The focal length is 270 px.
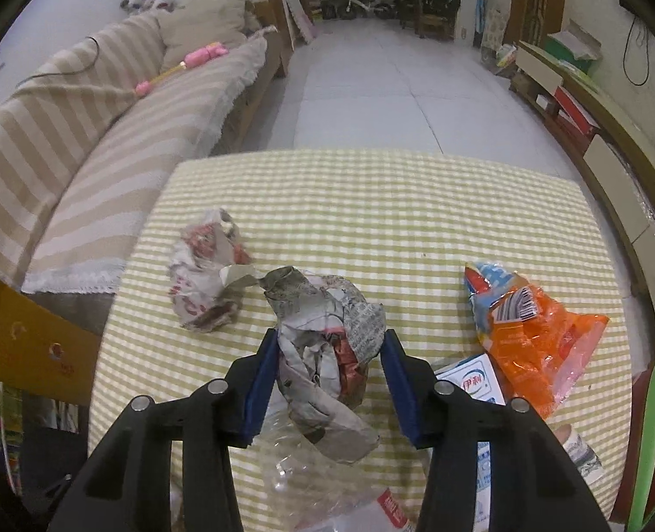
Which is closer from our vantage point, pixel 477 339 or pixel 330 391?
pixel 330 391

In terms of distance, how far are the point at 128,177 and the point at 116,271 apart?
24.1 cm

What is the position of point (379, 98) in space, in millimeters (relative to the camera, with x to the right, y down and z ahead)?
(259, -849, 1144)

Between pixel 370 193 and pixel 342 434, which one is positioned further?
pixel 370 193

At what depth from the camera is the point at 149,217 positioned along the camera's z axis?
9.93 inches

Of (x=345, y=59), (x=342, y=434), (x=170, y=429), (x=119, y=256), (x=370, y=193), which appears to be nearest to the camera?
(x=170, y=429)

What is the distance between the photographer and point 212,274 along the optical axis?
0.157m

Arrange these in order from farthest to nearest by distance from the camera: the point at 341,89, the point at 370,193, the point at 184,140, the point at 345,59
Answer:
the point at 345,59, the point at 341,89, the point at 184,140, the point at 370,193

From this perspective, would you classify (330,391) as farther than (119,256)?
No

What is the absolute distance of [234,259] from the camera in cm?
17.5

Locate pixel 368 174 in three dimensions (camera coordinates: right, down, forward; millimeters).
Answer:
(39, -87, 240)

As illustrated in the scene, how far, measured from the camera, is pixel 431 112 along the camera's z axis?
1.051 metres

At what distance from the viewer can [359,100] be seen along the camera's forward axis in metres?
1.144

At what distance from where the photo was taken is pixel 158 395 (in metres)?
0.161

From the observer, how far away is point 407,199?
22.1 centimetres

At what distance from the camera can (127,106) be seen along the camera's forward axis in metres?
0.718

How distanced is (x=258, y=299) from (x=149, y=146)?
0.540 metres

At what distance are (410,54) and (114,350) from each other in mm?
2345

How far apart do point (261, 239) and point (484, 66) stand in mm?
2376

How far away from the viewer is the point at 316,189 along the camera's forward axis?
23.7cm

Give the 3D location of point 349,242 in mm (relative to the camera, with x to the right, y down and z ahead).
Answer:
(17, -19, 206)

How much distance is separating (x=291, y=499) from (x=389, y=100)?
4.699 ft

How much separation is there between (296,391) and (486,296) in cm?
12.3
